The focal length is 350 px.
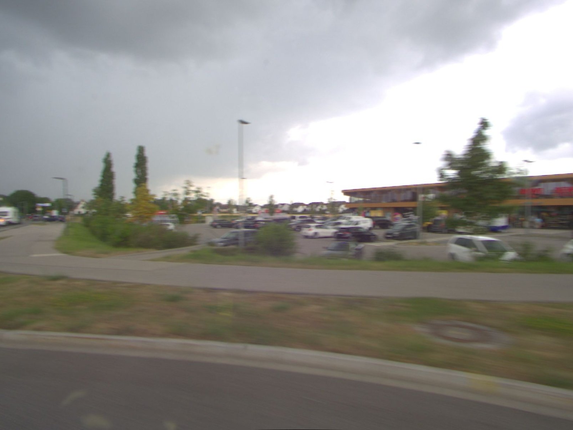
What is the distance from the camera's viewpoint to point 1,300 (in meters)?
6.29

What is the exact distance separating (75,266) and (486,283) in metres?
10.9

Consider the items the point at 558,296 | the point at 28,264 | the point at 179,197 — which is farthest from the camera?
the point at 179,197

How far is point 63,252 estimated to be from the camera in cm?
1495

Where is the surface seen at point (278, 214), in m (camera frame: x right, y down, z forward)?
(-1.36, -0.12, 59.58)

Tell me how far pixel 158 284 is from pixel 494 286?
698 cm

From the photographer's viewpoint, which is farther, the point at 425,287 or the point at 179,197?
the point at 179,197

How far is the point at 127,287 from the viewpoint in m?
7.24

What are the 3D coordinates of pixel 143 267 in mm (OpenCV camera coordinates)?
(-3998, 1430, 9977)

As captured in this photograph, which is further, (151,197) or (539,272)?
(151,197)

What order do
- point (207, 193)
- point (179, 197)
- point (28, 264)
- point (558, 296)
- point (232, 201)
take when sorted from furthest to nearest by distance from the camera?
point (232, 201)
point (207, 193)
point (179, 197)
point (28, 264)
point (558, 296)

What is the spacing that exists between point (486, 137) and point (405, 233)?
22.0 meters

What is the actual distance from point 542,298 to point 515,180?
8.11m

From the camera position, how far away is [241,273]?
9015 millimetres

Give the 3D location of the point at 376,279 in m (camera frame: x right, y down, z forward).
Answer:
(2.07, 1.43, 8.04)

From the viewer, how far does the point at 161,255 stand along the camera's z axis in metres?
14.2

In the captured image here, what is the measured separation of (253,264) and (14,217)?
57.4 meters

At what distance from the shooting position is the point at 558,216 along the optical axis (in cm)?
5172

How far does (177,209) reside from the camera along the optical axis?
2110 cm

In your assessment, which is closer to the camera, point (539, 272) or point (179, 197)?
point (539, 272)

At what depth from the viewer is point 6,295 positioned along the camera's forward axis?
674 cm

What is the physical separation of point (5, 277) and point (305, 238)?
1197 inches

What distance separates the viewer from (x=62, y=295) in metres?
6.59
